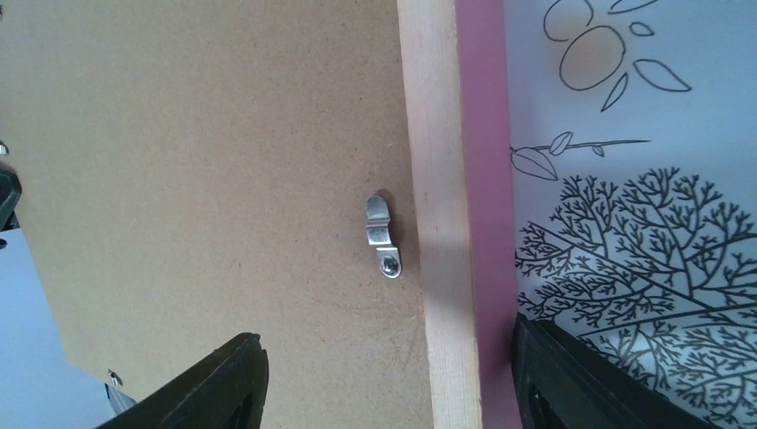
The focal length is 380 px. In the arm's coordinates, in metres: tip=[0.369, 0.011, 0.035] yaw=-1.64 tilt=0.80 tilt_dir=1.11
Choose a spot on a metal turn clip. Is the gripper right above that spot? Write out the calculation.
Metal turn clip: pixel (377, 209)
Going straight down, the gripper lands at: (433, 329)
Offset right in the picture ≈ -0.017 m
Offset up in the picture ≈ 0.033 m
Picture right, in the arm's axes = (cos(yaw), sin(yaw)) = (cos(-1.64), sin(-1.64)) = (-0.069, -0.998)
Picture up, in the arm's axes = (-sin(yaw), cos(yaw)) = (0.998, -0.069)
Move = offset right * picture right + offset up * picture up = -0.017 * (-0.069, -0.998) + 0.033 * (0.998, -0.069) = (0.034, 0.015) m
Target = tip + move = (0.369, 0.011) + (0.034, 0.015) = (0.403, 0.026) m
Length of the move = sqrt(0.034^2 + 0.015^2) = 0.037 m
Lined up (within 0.02 m)? 0.037 >= 0.02, so no
